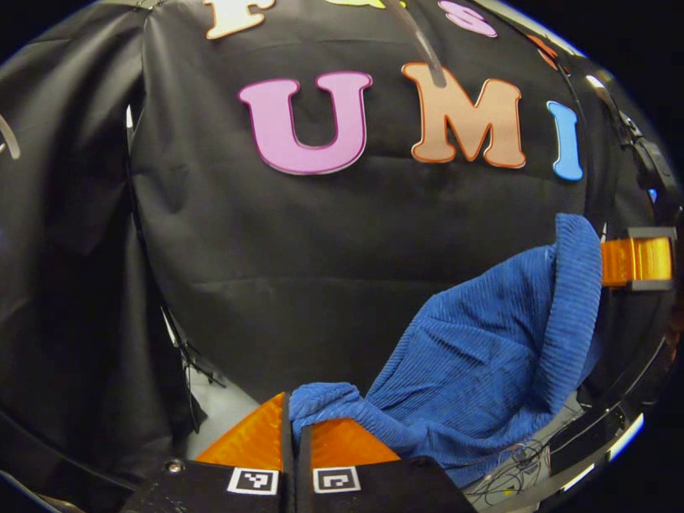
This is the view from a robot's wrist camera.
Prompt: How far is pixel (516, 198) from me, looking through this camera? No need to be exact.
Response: 59 cm

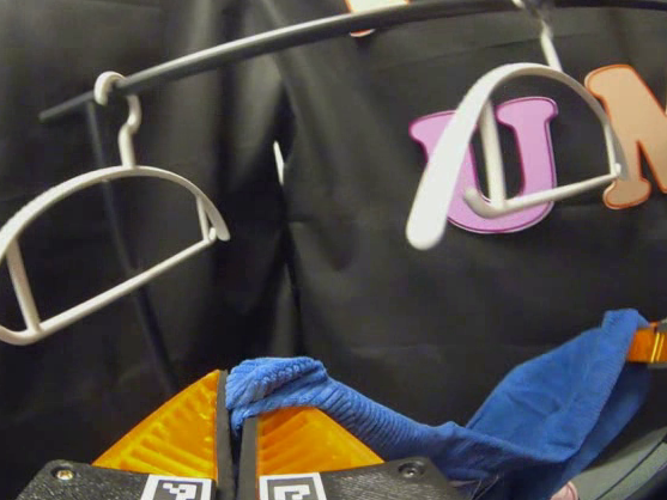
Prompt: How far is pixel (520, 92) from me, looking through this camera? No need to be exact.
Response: 63 cm

